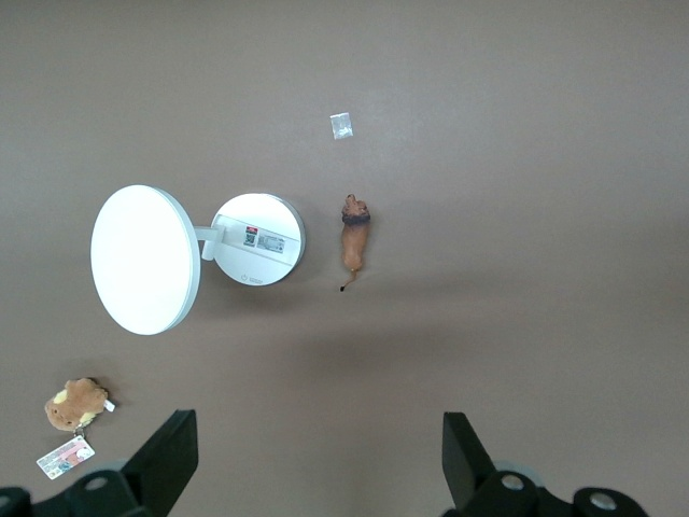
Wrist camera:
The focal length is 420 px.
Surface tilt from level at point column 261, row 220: 4 deg
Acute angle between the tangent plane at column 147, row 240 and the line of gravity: 69 deg
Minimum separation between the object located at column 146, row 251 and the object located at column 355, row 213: 0.050m
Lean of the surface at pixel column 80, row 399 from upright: 65 deg
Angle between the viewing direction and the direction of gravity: 10 deg
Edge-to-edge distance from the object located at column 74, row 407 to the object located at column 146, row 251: 0.256m
